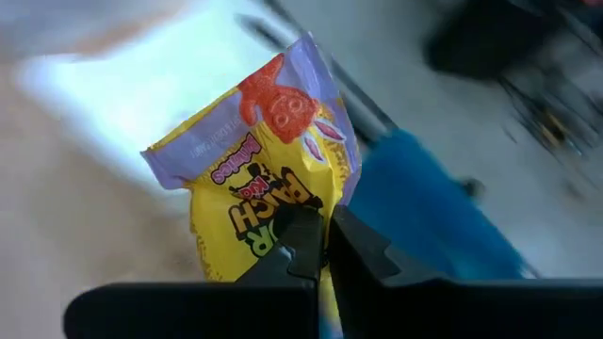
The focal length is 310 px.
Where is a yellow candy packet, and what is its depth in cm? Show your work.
Location: (260, 154)
Opposite edges: (191, 203), (346, 113)
Apparent size = sqrt((346 - 191)^2 + (203 - 113)^2) = 179 px
True size: about 6.5 cm
Depth = focal length * true size / apparent size = 310 * 6.5 / 179 = 11.3 cm
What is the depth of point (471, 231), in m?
0.320
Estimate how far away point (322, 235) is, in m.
0.085
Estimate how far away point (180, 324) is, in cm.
3.5
